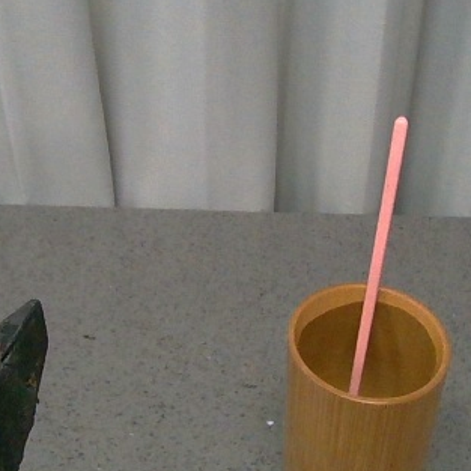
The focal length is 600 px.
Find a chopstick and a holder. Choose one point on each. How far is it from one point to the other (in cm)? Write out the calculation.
Chopstick: pixel (378, 259), depth ≈ 31.1 cm
Holder: pixel (366, 446), depth ≈ 28.4 cm
Offset in the image plane ≈ 8.7 cm
Depth offset = 31.1 - 28.4 = 2.7 cm
Distance = √(offset in the image plane² + depth offset²) = √(8.7² + 2.7²) = 9.1 cm
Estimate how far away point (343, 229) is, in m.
0.603
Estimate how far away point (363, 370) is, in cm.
35.0
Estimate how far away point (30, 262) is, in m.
0.557
